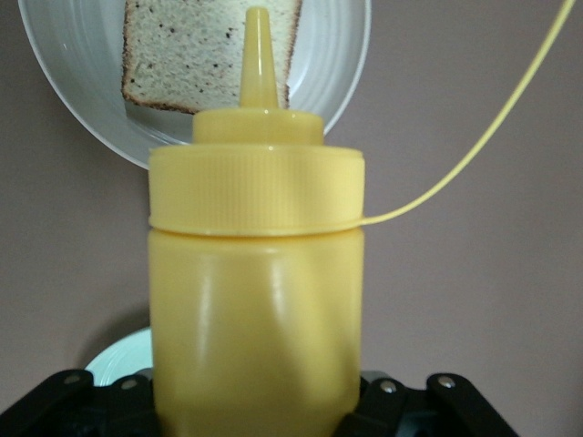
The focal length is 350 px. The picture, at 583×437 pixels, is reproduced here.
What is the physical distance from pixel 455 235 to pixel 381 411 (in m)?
0.25

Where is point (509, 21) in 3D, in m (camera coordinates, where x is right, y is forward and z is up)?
(0.161, 0.260, 0.148)

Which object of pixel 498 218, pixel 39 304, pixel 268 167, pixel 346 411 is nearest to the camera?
pixel 268 167

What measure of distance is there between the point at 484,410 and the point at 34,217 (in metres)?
0.29

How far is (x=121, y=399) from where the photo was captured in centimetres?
10.2

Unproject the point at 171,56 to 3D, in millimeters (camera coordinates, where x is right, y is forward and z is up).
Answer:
(-76, 218, 102)

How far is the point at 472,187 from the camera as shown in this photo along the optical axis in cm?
30.2

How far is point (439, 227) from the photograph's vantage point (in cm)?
31.1

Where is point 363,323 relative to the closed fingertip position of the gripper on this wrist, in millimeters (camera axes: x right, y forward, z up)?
(77, 171, -39)

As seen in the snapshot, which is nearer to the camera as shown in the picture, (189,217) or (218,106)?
(189,217)

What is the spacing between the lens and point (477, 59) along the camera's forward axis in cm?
26.5

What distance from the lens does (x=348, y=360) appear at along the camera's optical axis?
85 millimetres

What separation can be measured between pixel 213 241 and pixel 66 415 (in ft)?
0.23

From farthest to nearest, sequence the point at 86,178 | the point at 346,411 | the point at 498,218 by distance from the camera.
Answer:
the point at 498,218, the point at 86,178, the point at 346,411

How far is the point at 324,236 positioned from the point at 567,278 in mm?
397

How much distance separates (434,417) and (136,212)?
0.24m

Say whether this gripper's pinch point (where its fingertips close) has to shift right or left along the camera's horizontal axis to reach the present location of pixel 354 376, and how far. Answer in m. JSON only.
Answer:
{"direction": "right", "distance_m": 0.027}

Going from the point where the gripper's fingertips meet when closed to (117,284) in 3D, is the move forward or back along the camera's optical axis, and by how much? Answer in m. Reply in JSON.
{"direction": "forward", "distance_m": 0.116}

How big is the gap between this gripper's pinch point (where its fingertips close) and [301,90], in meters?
0.17

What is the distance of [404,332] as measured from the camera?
34.6cm

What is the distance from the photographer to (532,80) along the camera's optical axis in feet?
0.91

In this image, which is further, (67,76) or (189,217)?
(67,76)

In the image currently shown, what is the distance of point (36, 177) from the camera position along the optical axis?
0.24 metres

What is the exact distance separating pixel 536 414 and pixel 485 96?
1.291 ft

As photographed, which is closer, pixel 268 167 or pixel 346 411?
pixel 268 167

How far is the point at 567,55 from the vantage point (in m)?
0.28

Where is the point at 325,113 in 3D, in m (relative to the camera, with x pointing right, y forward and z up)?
(0.022, 0.240, 0.073)
